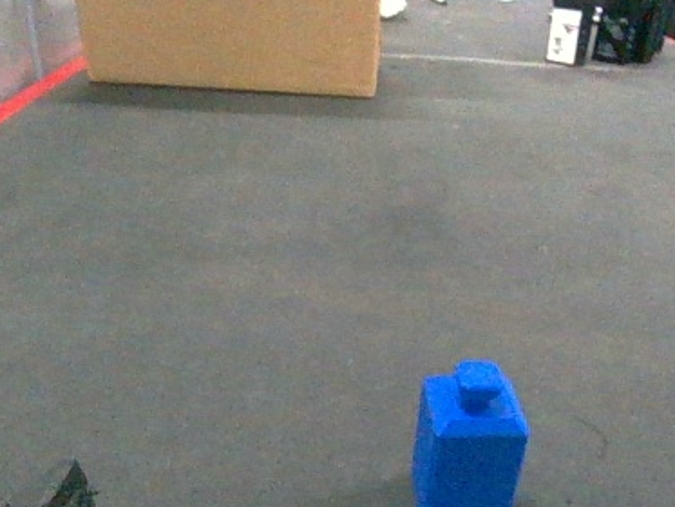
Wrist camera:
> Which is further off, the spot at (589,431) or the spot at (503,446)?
The spot at (589,431)
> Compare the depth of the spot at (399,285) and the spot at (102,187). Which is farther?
The spot at (102,187)
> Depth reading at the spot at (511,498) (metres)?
Approx. 0.354 m
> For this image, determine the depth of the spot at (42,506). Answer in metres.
Approx. 0.084 m
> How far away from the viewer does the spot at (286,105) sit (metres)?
Approx. 1.123 m
